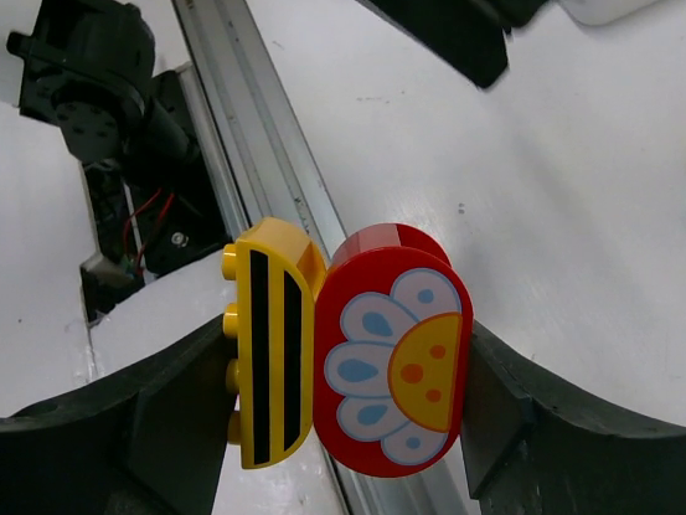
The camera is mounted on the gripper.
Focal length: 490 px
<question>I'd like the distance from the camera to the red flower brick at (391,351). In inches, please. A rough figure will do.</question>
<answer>5 inches</answer>
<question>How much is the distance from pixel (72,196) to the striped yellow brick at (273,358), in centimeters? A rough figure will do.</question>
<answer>40 centimeters</answer>
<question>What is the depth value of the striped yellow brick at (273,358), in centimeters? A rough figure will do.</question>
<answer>12 centimeters</answer>
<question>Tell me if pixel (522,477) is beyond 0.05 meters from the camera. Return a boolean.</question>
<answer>true</answer>
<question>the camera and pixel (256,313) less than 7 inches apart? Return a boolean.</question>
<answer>true</answer>
